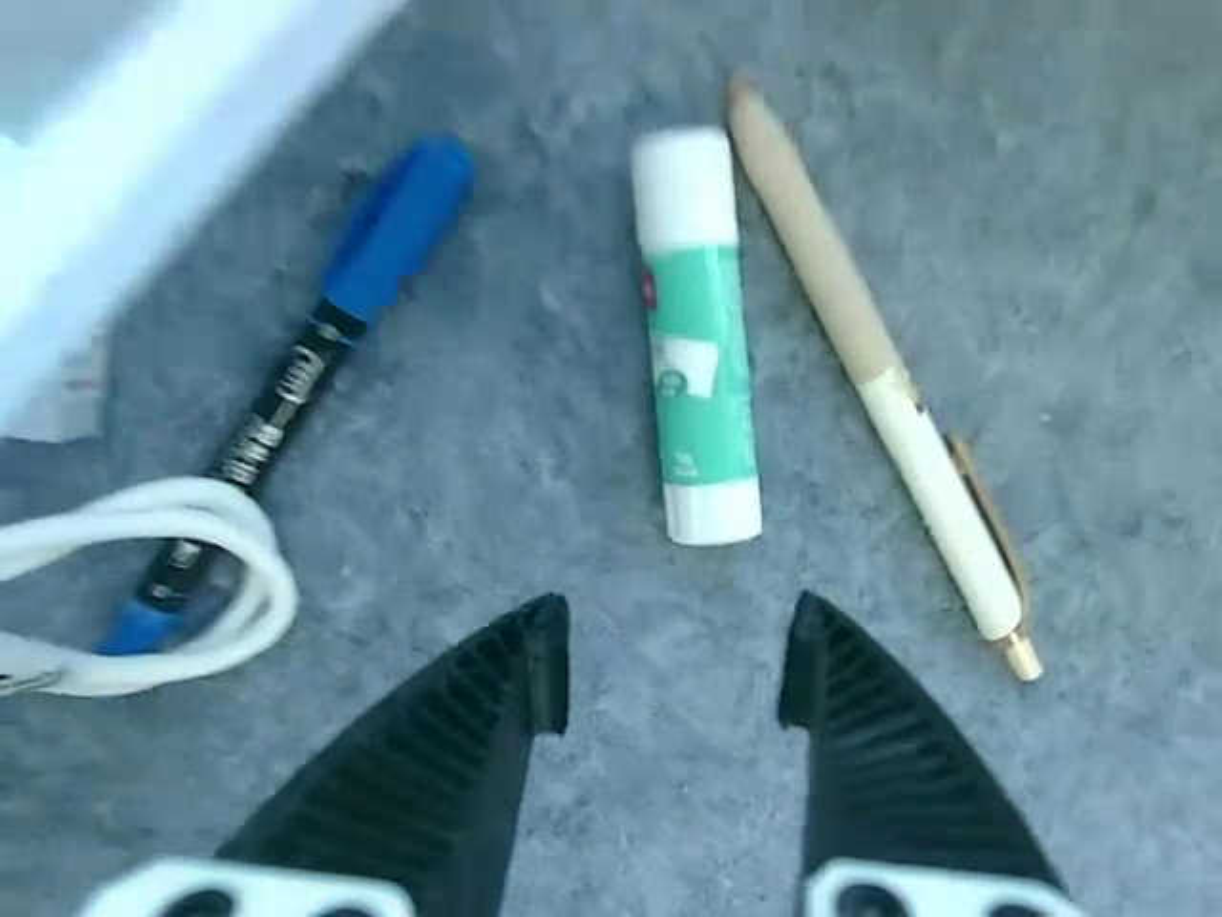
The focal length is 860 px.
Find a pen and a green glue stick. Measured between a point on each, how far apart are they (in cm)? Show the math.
Pen: pixel (951, 501), depth: about 18.2 cm
Green glue stick: pixel (680, 167), depth: about 16.6 cm
Gap in the image plane: about 8.7 cm
Depth gap = 18.2 - 16.6 = 1.6 cm
Total distance = sqrt(gap in the image plane^2 + depth gap^2) = sqrt(8.7^2 + 1.6^2) = 8.8 cm
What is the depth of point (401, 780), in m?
0.090
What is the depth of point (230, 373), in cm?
18.3
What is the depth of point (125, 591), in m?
0.187
